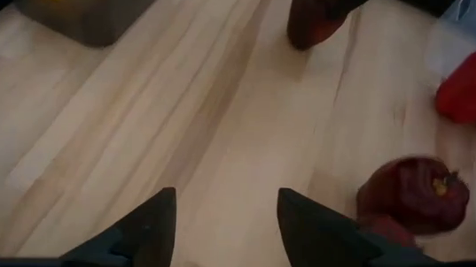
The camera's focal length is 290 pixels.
**Question:** how far is the hand from the pepper @ (412, 191) at the finger tips
Answer in cm. Leave out the unit.
**Answer:** 19.5

